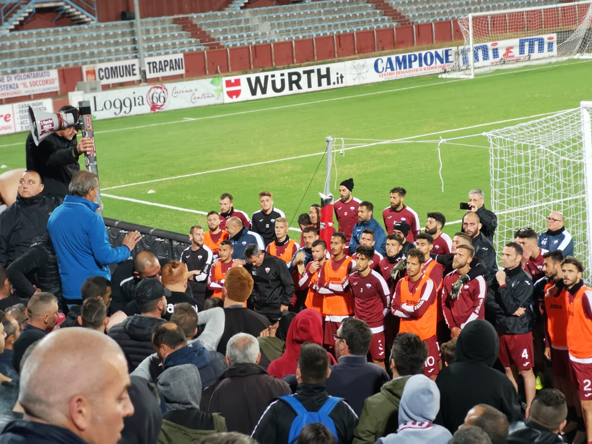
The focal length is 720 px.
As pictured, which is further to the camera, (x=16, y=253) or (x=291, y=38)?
(x=291, y=38)

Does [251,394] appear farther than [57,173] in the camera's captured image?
No

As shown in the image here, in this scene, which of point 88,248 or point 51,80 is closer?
point 88,248

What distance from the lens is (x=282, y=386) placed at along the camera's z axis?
4504 millimetres

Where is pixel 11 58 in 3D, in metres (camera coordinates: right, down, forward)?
(-13.80, -7.94, 34.81)

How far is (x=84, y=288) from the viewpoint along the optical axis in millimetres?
6043

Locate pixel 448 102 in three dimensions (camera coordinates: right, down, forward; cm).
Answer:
(599, -470, 2816)

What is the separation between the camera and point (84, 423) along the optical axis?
76.7 inches

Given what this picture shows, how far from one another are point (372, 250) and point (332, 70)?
2831cm

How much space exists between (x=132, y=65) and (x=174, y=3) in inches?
380

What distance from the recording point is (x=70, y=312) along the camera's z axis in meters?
6.44

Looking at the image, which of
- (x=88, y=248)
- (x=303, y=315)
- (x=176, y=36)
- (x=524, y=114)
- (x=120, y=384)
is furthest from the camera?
(x=176, y=36)

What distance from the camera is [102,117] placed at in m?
30.3

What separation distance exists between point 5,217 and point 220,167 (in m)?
13.5

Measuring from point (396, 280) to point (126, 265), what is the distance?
291 cm

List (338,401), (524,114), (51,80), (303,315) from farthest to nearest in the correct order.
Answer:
1. (51,80)
2. (524,114)
3. (303,315)
4. (338,401)

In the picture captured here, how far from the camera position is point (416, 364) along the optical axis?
14.5 feet

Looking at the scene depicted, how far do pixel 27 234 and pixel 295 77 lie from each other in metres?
27.9

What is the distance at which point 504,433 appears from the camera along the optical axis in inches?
144

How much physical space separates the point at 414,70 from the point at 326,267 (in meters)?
30.5

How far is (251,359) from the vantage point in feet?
15.0

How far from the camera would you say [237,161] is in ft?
70.3

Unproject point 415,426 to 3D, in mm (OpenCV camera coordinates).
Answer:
(634, 1081, 3801)
